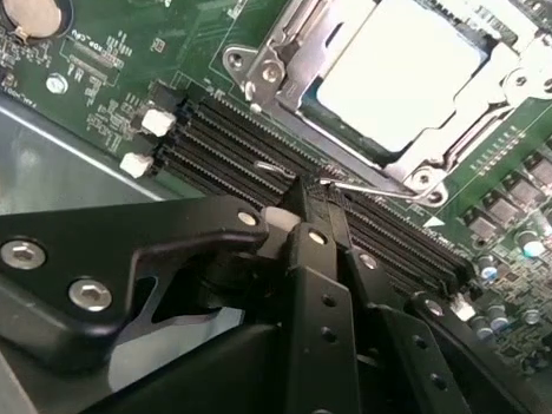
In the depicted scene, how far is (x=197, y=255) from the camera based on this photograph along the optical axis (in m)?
0.104

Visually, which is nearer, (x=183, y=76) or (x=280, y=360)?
(x=280, y=360)

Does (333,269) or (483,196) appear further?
(483,196)

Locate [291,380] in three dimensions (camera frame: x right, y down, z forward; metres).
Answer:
(0.002, 0.025, 0.067)

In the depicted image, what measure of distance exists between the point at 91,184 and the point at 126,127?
0.086ft

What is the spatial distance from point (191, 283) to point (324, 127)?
9.2 centimetres

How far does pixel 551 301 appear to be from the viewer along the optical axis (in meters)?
0.212

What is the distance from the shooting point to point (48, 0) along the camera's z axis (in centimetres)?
15.7

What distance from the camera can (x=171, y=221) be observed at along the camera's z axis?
0.095 metres

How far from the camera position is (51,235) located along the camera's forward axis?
0.076m

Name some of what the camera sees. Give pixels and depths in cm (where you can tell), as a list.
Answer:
- thin wire locking lever [378,191]
- cpu cover [290,37]: 15.6 cm

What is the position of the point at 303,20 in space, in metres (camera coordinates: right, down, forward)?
(0.009, -0.060, 0.153)

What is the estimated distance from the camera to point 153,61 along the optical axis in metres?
0.171

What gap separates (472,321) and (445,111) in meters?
0.111

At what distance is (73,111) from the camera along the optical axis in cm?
18.5

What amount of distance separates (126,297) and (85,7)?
130 millimetres

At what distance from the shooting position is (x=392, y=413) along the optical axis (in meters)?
0.079

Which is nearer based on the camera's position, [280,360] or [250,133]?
[280,360]
